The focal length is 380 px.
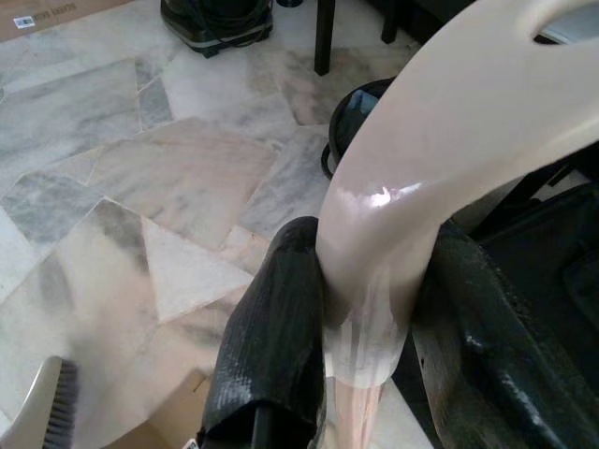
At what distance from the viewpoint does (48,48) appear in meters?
1.125

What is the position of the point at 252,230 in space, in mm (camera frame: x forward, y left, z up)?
(850, 107, -25)

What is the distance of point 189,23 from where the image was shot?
102.6 cm

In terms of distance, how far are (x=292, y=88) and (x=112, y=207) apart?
21.85 inches

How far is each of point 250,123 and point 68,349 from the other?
0.645 meters

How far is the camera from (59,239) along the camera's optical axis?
0.841 meters

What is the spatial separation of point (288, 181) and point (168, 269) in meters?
0.338

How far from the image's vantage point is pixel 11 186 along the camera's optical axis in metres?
0.905

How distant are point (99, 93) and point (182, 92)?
22.7cm

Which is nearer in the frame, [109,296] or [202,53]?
[109,296]

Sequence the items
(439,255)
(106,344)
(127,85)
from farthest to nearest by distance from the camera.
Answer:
(127,85) → (106,344) → (439,255)

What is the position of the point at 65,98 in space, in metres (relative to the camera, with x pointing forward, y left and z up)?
(1.031, 0.638, 0.328)

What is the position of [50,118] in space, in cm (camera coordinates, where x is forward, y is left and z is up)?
(100.1, 66.1, 26.7)

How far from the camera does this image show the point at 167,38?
3.751 feet

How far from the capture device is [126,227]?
0.854m

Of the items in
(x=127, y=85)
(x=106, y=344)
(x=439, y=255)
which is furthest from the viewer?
(x=127, y=85)

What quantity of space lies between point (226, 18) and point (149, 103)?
30.5 centimetres

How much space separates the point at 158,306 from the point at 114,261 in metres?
0.149

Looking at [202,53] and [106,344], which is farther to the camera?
[202,53]

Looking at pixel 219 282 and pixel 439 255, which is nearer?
pixel 439 255

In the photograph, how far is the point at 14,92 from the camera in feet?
3.422

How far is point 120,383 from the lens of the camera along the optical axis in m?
0.702

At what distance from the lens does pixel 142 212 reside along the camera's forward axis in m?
0.872
